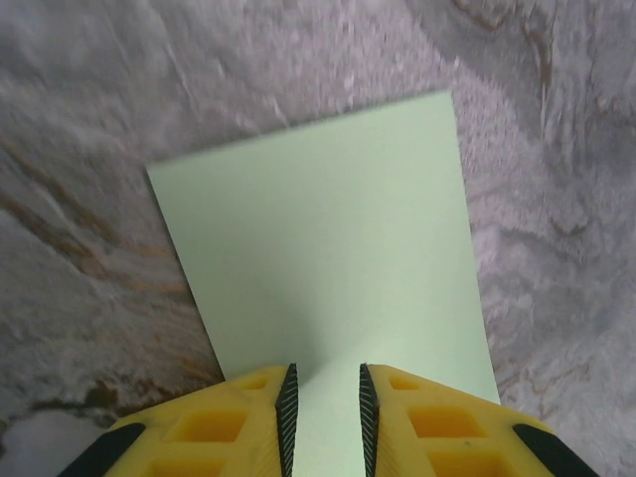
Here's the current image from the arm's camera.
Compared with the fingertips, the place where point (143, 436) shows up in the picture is lower.
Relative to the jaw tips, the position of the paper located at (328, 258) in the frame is higher.
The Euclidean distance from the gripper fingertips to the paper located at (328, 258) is 3.1 centimeters.
